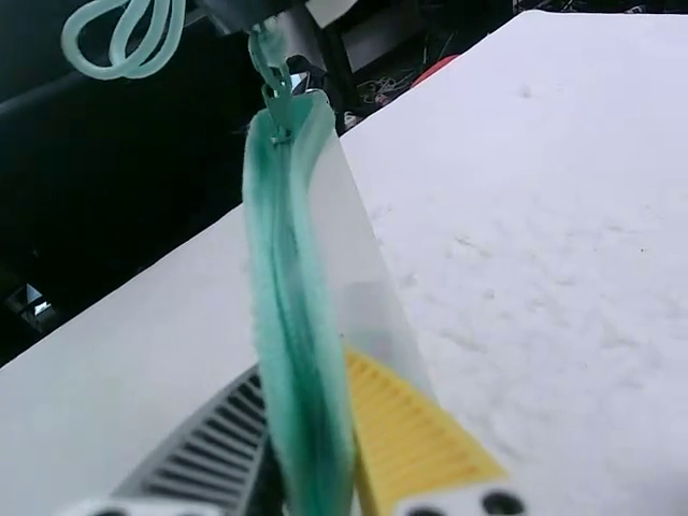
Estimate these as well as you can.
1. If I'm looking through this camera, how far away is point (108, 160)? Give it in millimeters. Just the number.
634
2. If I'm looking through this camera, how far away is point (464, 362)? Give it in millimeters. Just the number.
321
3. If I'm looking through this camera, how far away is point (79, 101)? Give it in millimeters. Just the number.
581
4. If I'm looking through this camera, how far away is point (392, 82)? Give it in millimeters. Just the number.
2298
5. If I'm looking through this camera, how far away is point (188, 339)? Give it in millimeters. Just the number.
422
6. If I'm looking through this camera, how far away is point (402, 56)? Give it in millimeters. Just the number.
2498
